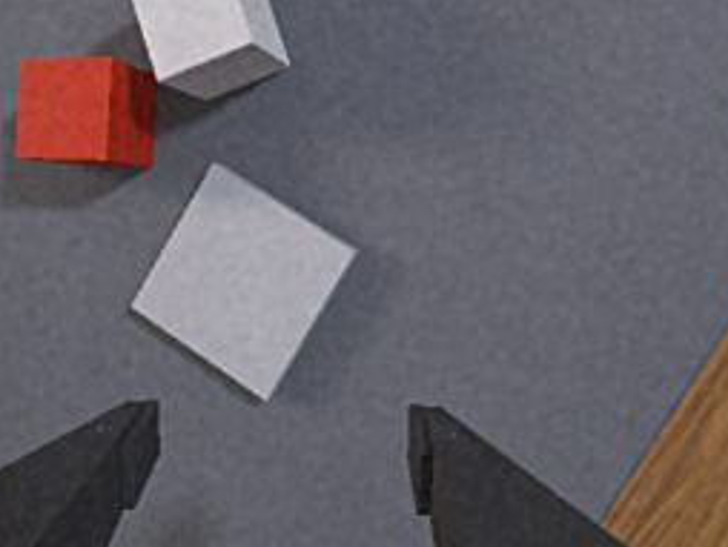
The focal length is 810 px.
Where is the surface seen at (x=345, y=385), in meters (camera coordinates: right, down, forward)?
(-0.007, 0.036, 0.271)

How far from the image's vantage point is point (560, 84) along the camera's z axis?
9.86 inches

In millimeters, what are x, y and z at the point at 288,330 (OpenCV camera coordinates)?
(-25, 18, 265)

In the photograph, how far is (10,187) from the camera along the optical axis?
0.29 m

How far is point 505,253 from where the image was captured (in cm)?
25.7

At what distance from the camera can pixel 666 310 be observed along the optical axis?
24.9 centimetres

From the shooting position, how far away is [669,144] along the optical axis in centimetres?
24.5

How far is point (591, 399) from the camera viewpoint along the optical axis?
0.26 m

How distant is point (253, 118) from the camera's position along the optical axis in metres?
0.27

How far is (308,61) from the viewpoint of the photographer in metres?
0.27
